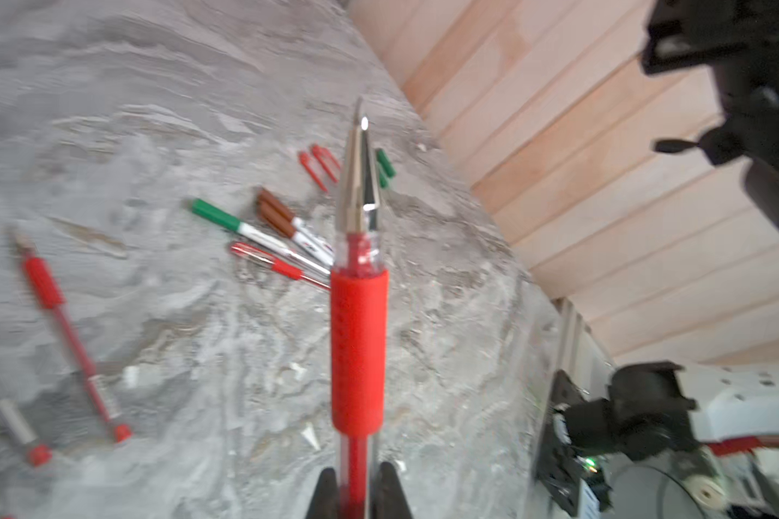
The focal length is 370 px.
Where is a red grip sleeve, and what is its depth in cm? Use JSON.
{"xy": [357, 358], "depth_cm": 6.8}
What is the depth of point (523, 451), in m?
0.44
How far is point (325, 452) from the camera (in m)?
0.29
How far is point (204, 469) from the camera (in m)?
0.23
